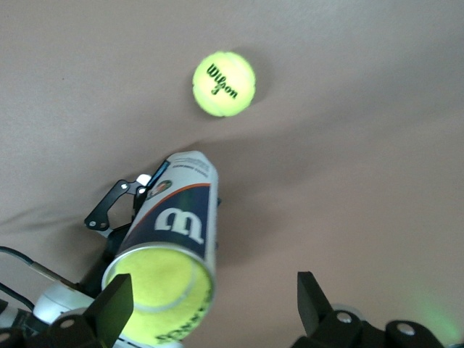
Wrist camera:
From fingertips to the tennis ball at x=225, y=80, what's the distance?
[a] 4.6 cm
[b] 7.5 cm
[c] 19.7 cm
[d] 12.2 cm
[c]
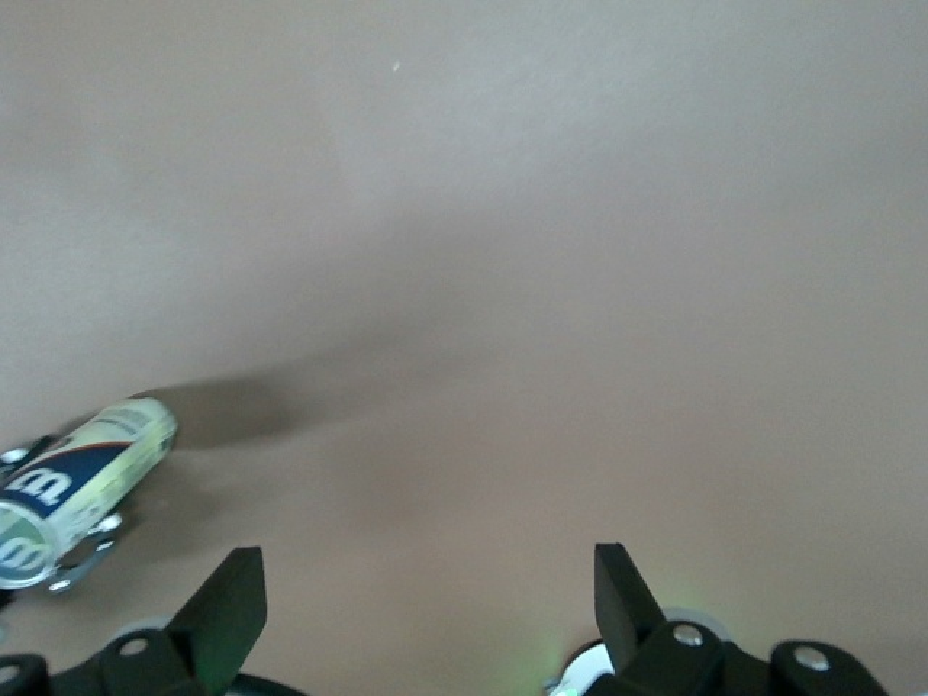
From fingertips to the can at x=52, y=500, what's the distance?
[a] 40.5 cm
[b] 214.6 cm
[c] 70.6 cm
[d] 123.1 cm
[a]
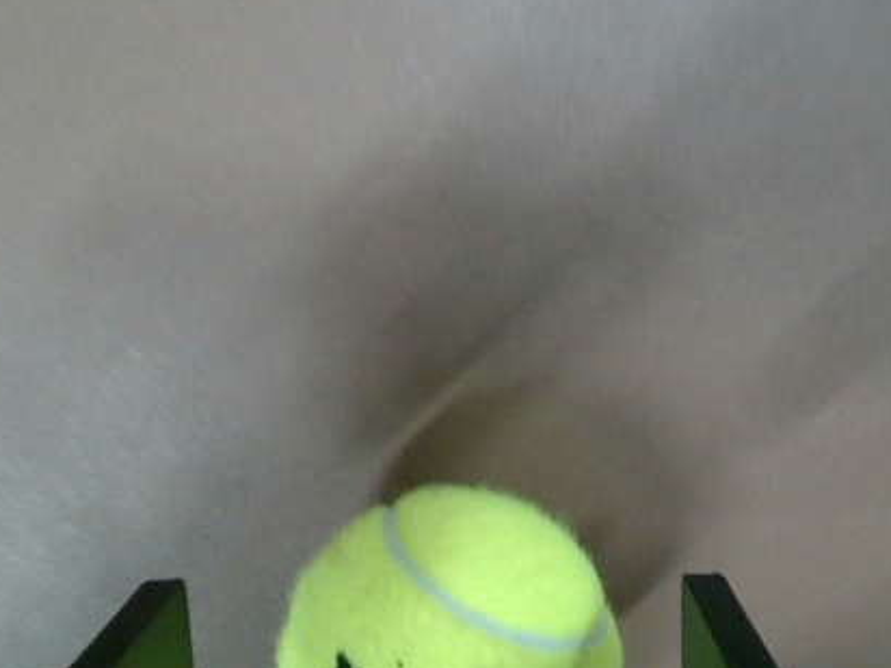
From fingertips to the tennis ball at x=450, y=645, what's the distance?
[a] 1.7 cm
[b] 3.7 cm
[a]
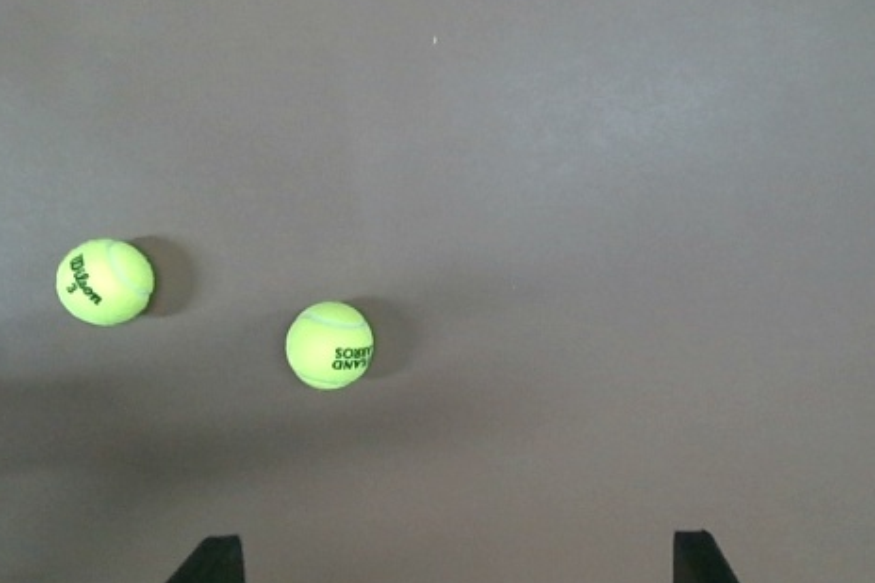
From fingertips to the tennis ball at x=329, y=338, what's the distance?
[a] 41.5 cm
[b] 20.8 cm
[a]
